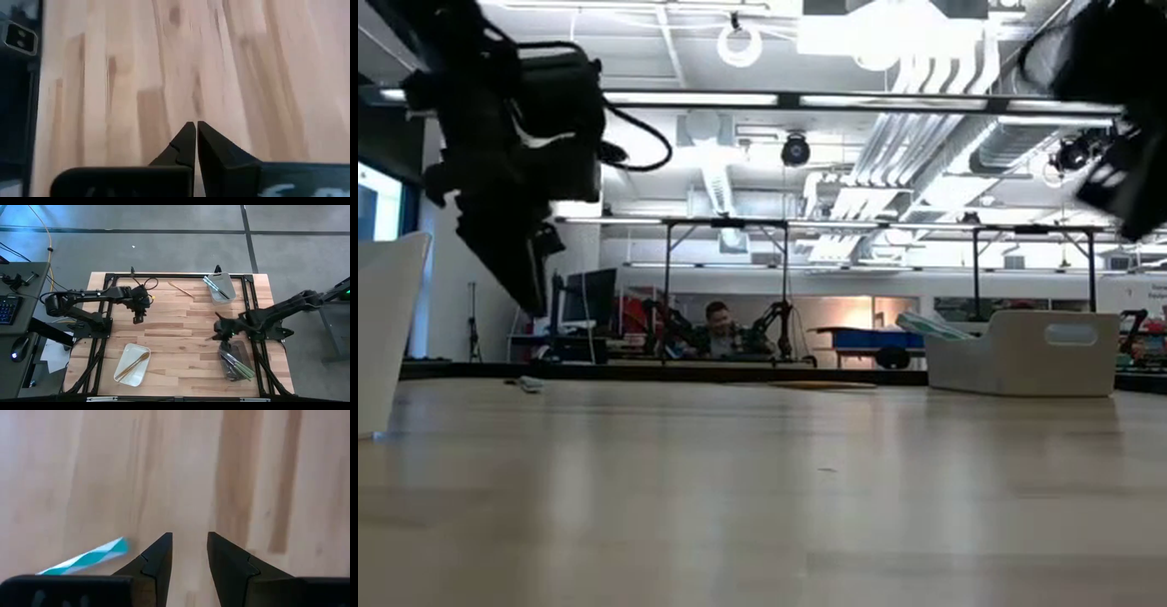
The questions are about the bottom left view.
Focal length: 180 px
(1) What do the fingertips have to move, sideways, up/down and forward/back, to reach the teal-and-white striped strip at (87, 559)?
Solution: left by 8.8 centimeters, then down by 3.8 centimeters, then forward by 3.4 centimeters
